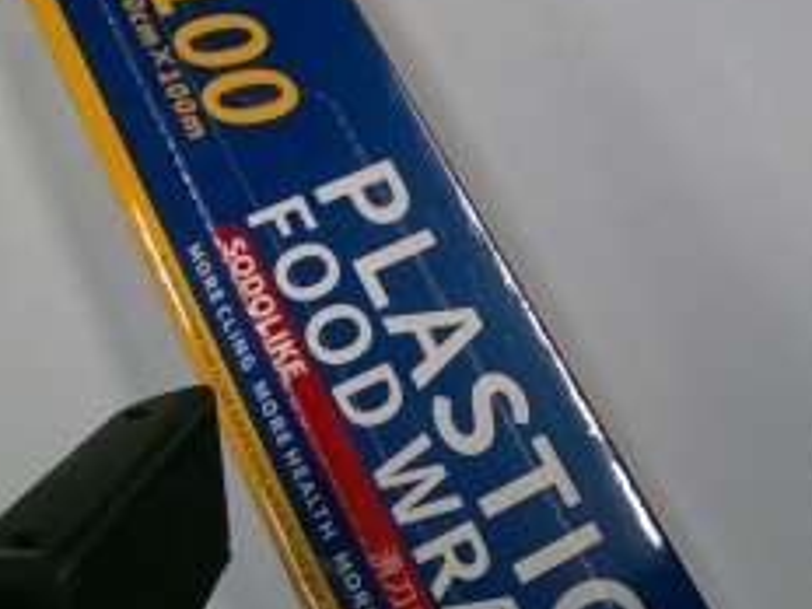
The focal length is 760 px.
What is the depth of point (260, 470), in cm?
11.4
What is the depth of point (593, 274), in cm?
18.2
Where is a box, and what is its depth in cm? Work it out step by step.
Pixel: (418, 421)
Endpoints: (244, 461), (526, 299)
Apparent size = √((526 − 244)² + (461 − 299)²) = 325 px
Actual size ≈ 5.0 cm
Distance from the camera = focal length × actual size ÷ apparent size = 760 × 5.0 ÷ 325 = 11.7 cm
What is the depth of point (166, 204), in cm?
12.3
